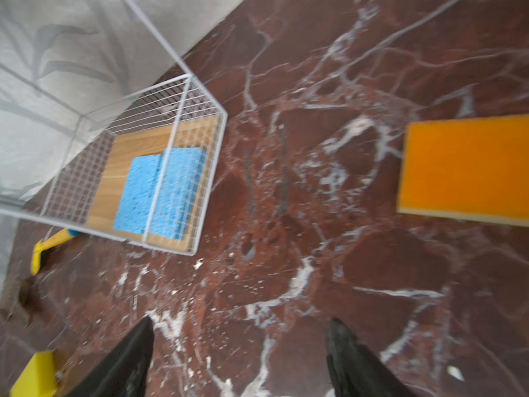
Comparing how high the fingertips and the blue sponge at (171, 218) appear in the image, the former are lower.
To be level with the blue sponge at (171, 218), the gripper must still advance 0.194 m.
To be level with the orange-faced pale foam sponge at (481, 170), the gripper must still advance 0.085 m.
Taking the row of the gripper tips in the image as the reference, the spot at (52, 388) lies below it.
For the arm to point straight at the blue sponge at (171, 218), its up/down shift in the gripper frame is 0.066 m down.
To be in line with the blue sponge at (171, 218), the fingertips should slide 0.084 m to the left.
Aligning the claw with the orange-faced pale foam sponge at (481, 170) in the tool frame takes 0.174 m to the right and 0.035 m up.
